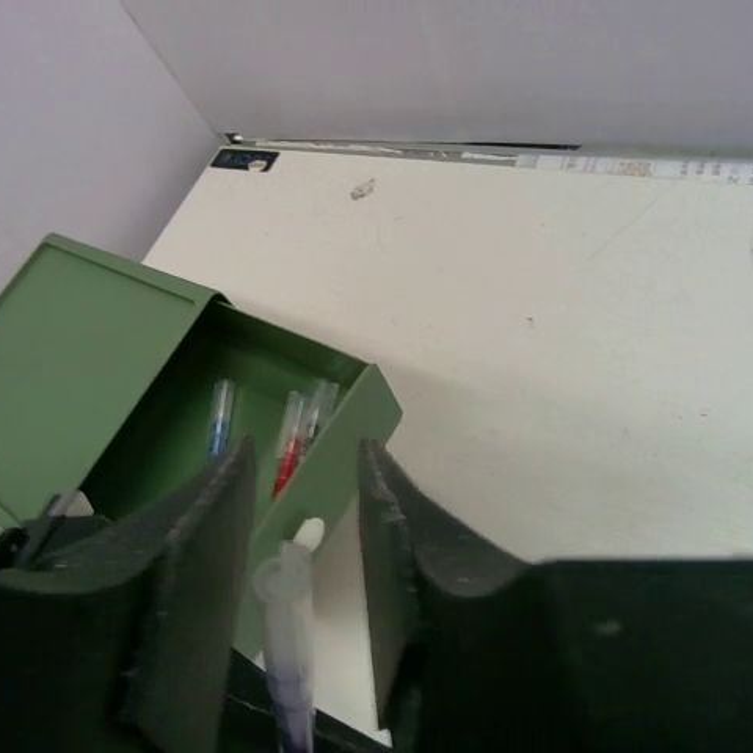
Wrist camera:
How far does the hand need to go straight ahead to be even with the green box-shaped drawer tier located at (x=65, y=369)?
18 centimeters.
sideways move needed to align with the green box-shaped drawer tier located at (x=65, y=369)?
Left 17 centimeters.
